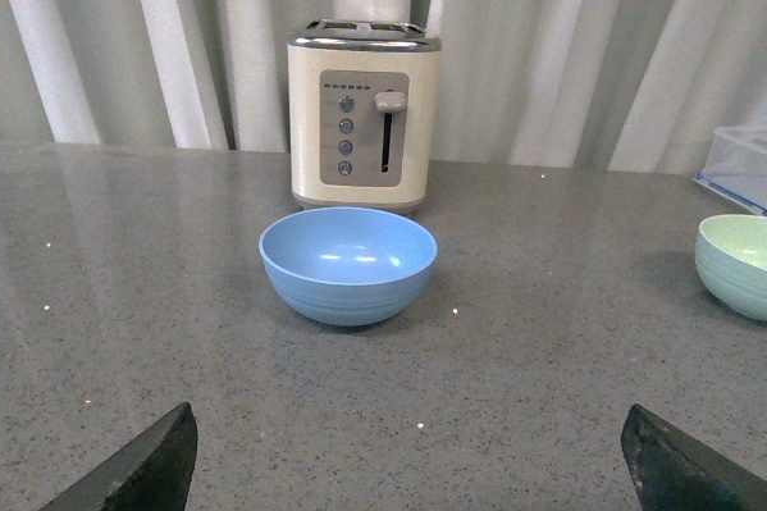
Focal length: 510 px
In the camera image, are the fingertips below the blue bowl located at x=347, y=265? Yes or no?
Yes.
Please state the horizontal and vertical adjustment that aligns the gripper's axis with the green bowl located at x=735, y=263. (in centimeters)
It's 28.9 centimeters right and 9.4 centimeters down.
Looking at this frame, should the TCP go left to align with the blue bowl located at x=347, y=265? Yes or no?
Yes
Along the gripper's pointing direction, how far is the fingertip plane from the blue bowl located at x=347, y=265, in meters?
Around 0.340 meters to go.
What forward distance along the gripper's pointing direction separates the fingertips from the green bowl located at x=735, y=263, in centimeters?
Looks like 28.6 centimeters.
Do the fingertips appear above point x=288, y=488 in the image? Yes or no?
Yes.
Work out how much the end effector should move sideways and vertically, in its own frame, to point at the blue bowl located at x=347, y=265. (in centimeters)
The gripper should go 1.6 centimeters left and 12.1 centimeters down.
